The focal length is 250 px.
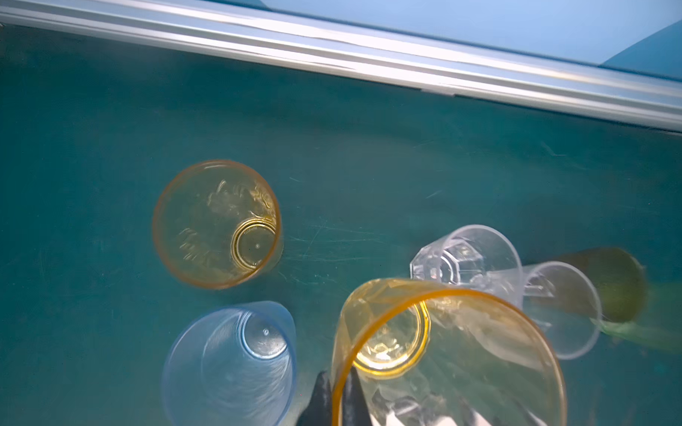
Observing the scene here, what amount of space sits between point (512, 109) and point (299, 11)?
0.314m

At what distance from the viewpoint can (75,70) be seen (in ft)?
1.038

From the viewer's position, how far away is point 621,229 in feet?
1.198

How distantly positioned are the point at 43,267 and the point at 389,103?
455 millimetres

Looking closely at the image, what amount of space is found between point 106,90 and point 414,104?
397mm

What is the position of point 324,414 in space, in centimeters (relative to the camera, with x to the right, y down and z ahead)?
(-0.5, 5.4, 6.7)

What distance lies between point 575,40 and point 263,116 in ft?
1.263

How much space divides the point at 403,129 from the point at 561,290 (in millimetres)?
248

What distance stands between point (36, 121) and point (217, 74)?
0.215 meters

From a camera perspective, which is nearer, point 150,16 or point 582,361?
point 150,16

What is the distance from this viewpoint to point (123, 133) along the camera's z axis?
308 mm

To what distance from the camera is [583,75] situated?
1.030 feet

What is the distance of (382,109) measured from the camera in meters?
0.358

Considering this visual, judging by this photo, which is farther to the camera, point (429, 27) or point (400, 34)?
point (429, 27)

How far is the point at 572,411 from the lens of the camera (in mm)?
304

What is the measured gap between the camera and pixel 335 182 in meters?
0.328

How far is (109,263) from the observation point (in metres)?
0.275

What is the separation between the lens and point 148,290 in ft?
0.899

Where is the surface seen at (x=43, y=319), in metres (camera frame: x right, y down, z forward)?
(-0.327, 0.108, 0.255)

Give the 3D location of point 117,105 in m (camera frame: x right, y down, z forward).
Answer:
(-0.277, -0.124, 0.314)

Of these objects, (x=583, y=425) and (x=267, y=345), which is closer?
(x=267, y=345)
